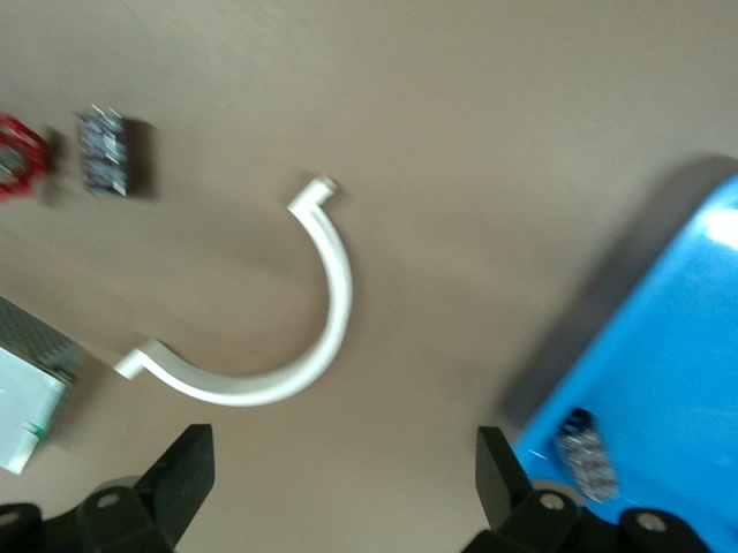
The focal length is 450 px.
the grey box at (29, 398) offset from the jaw tips along pointing direction = 13.6 cm.
lateral correction for the grey box at (29, 398) = Left.
tool tip to the dark chip at (106, 150) along axis = 10.5 cm.
the dark chip at (106, 150) left-right relation to gripper = Left.
EE vertical move in image to aim at the dark chip at (106, 150) = Up.
